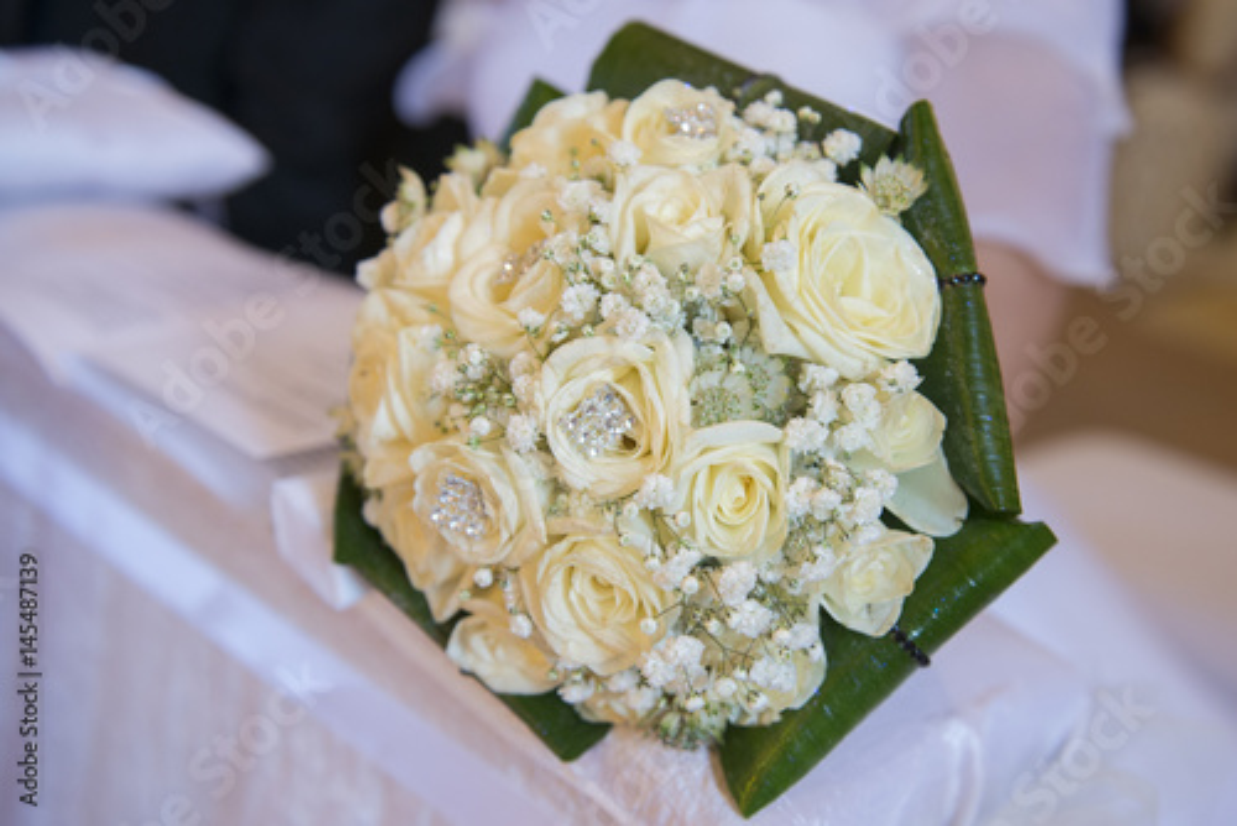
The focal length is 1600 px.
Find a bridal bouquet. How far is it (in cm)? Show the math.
Location: (686, 414)
Endpoints: (612, 43), (775, 792)
Span in pixels = √((775 − 612)² + (792 − 43)²) = 767 px
Physical span ≈ 24.9 cm
Depth = focal length × physical span / span in pixels = 1600 × 24.9 / 767 = 51.9 cm
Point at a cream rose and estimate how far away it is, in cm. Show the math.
Location: (847, 285)
Endpoints: (790, 208), (899, 357)
Span in pixels = √((899 − 790)² + (357 − 208)²) = 185 px
Physical span ≈ 5.8 cm
Depth = focal length × physical span / span in pixels = 1600 × 5.8 / 185 = 50.2 cm
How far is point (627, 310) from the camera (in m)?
0.494
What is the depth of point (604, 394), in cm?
49.9
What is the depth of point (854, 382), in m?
0.508
